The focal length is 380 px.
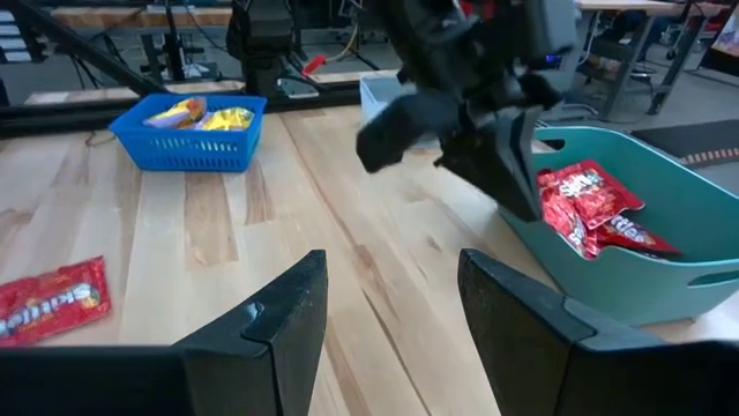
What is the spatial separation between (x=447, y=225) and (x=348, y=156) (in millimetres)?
176

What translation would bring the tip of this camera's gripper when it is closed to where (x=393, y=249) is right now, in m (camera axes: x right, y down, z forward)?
(0.013, 0.021, 0.237)

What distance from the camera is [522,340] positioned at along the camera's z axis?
7.5cm

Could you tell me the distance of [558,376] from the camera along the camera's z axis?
2.54 inches

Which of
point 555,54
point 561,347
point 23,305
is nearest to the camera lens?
point 561,347

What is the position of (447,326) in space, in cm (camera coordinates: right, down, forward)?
(5.9, 8.9, 27.7)

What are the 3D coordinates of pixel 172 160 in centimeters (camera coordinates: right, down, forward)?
(-22.3, -5.2, 42.7)

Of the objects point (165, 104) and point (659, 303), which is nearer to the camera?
point (659, 303)

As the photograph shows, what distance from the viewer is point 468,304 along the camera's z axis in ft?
0.337

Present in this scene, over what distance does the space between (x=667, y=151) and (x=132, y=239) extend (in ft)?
10.461

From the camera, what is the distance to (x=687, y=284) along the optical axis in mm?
241

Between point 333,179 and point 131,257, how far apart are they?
0.217 m

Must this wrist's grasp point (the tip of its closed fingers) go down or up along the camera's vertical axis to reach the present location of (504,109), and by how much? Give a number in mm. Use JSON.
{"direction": "up", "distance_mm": 86}

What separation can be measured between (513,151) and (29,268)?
0.392 m

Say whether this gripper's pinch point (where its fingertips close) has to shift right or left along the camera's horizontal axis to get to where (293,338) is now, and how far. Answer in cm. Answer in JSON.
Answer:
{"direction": "left", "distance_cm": 2.4}

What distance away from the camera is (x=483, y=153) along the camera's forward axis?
10.38 inches

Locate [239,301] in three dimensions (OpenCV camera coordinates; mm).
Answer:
(-98, 73, 288)

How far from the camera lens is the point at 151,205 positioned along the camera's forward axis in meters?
0.384

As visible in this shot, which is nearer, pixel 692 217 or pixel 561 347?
pixel 561 347

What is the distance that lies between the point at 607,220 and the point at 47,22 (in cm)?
65.3

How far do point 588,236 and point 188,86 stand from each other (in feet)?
2.218

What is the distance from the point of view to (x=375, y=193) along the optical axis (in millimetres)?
423

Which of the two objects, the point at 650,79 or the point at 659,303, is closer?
the point at 659,303

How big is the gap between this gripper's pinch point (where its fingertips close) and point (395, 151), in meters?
0.125

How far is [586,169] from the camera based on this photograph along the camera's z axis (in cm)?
39.4

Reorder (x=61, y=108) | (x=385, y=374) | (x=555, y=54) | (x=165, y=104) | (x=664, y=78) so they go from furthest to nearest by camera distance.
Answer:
(x=664, y=78)
(x=61, y=108)
(x=165, y=104)
(x=385, y=374)
(x=555, y=54)

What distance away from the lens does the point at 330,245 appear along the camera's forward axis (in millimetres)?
346
